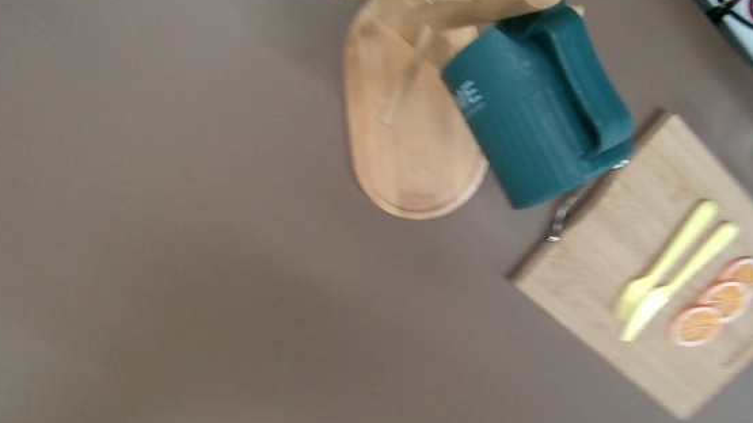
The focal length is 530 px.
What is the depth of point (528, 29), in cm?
25.7
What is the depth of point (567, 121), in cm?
27.1
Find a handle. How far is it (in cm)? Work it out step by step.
Pixel: (726, 233)
Opposite edges: (668, 290), (735, 223)
Span in the image = √((735 - 668)² + (290 - 223)²) = 95 px
Real span ≈ 10.1 cm
Depth = focal length × real span / span in the image = 530 × 10.1 / 95 = 56.3 cm
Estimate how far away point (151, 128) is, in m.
0.493
